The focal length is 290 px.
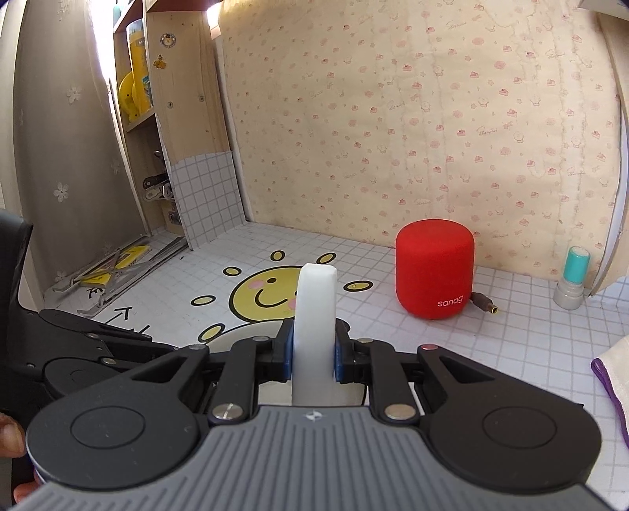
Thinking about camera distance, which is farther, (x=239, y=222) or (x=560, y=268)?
(x=239, y=222)

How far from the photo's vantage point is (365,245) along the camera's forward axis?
0.430 metres

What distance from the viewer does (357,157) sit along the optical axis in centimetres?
38.0

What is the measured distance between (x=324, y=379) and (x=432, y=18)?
13.75 inches

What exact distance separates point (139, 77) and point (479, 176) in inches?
23.14

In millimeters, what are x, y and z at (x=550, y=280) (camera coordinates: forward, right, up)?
(277, 291, -30)

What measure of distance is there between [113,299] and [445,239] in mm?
456

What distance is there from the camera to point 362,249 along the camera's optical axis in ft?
1.382

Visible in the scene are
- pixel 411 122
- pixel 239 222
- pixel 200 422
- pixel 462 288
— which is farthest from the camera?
pixel 239 222

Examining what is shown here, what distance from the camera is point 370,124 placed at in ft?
1.116

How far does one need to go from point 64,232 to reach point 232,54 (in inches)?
19.12

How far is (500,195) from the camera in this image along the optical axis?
0.281 m

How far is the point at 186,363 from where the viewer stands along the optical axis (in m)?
0.074

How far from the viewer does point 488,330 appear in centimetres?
23.9

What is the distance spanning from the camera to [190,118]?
0.439 m

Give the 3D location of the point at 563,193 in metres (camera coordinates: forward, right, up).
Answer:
(0.228, 0.270, 0.068)

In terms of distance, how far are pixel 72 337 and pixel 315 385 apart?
13.7cm

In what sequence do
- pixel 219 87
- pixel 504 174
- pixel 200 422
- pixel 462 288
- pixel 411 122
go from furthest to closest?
pixel 219 87 → pixel 411 122 → pixel 504 174 → pixel 462 288 → pixel 200 422

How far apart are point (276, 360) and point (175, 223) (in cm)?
58.3

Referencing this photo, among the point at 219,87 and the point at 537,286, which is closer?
the point at 537,286

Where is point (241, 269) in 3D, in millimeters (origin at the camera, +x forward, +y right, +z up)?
(415, -106, -19)

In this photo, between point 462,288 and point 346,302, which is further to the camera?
point 346,302

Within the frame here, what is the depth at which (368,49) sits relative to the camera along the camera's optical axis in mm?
286
